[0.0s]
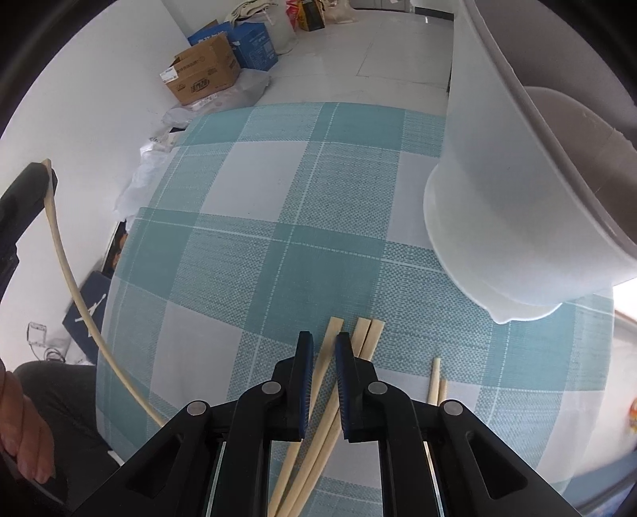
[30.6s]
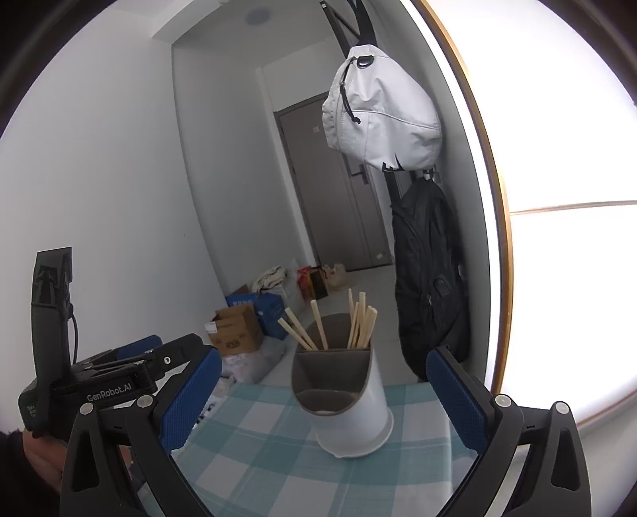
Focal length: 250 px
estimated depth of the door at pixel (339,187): 96.6 inches.
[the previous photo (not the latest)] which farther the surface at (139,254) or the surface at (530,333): The surface at (139,254).
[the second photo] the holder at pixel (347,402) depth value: 9.9 inches.
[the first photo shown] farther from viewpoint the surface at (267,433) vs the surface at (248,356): The surface at (248,356).
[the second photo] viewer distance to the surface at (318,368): 12.1 inches.
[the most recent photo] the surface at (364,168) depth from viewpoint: 90.4 inches.
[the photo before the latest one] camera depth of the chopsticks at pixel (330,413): 4.6 inches.
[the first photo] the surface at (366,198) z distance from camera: 5.8 inches.
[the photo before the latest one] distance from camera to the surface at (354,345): 4.9 inches.
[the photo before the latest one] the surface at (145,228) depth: 7.0 inches.
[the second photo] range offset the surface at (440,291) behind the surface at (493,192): 7.9 inches.
